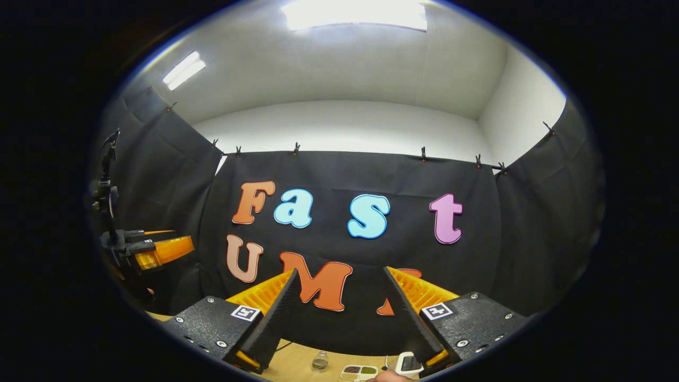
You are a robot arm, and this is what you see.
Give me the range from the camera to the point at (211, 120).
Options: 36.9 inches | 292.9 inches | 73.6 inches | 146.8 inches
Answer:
73.6 inches
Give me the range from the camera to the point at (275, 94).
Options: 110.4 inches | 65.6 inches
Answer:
65.6 inches
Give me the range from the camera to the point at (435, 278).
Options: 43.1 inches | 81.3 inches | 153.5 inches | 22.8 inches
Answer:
22.8 inches
